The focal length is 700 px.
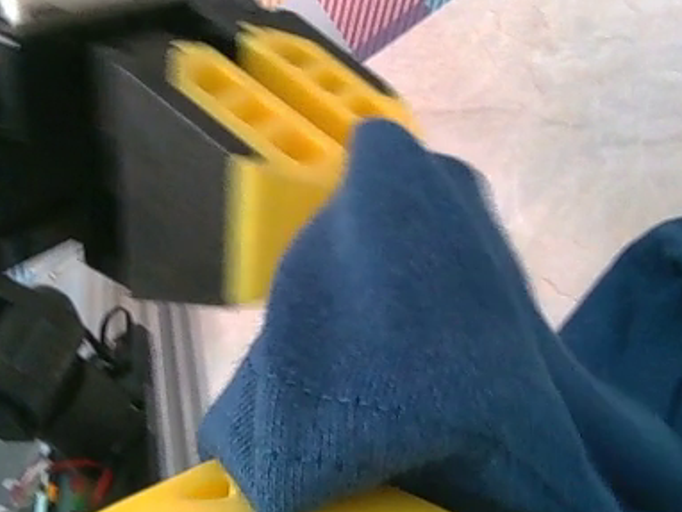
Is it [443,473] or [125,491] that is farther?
[125,491]

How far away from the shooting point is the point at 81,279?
27.06 inches

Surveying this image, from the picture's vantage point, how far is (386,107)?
0.546 feet

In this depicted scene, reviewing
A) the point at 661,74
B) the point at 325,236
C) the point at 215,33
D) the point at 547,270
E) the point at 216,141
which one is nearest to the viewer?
the point at 325,236

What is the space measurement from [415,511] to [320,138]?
3.45 inches

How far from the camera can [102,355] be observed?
0.55 meters

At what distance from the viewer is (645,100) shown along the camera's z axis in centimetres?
44.7

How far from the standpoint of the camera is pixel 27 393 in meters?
0.41

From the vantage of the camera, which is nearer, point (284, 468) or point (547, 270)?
point (284, 468)

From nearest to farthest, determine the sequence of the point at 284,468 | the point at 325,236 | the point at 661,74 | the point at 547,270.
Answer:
1. the point at 284,468
2. the point at 325,236
3. the point at 547,270
4. the point at 661,74

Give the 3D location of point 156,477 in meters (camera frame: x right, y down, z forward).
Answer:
(-0.122, 0.147, 0.459)

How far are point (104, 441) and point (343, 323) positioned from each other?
0.43 meters

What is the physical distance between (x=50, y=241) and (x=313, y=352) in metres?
0.11

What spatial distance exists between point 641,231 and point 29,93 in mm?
336

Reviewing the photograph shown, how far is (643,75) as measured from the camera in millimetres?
461

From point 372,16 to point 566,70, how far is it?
261 mm

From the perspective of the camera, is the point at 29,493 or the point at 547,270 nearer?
the point at 547,270

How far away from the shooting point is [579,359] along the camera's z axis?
35.5 centimetres

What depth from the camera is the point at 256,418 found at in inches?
2.99

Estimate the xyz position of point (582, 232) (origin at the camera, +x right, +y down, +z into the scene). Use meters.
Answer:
(0.134, -0.013, 0.409)

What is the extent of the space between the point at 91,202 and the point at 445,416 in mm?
119

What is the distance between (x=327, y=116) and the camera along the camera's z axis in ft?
0.52

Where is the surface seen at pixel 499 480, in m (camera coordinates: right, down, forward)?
(0.017, 0.025, 0.082)
